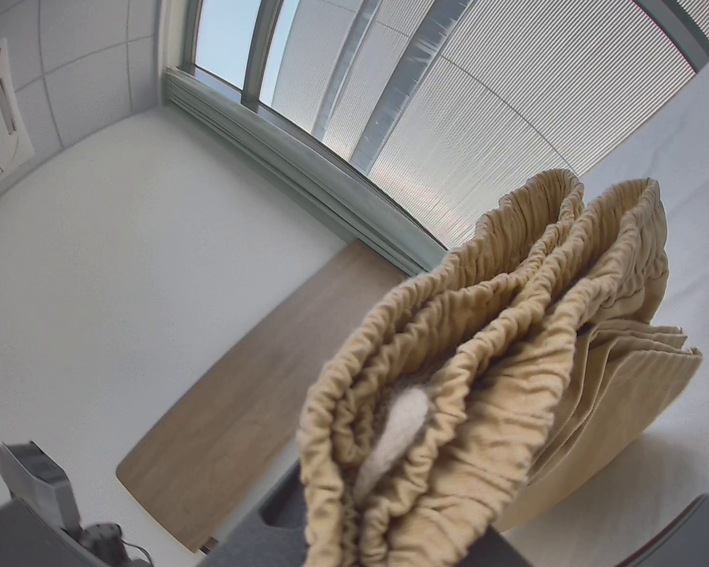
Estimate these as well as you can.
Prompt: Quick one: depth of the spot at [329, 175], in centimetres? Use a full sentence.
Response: The spot at [329, 175] appears at a camera distance of 117.6 centimetres.

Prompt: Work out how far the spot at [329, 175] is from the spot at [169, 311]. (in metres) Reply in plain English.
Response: Straight-line distance, the spot at [329, 175] to the spot at [169, 311]: 0.946 metres.

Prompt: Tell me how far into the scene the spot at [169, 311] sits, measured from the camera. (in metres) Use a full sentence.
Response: From where the picture was taken, the spot at [169, 311] is about 0.885 metres away.

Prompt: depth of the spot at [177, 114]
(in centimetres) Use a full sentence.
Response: Seen from the camera, the spot at [177, 114] lies at a depth of 149.0 centimetres.

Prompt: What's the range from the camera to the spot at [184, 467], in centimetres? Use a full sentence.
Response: Relative to the camera, the spot at [184, 467] sits at a depth of 59.4 centimetres.

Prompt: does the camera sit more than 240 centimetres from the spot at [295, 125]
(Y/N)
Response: N

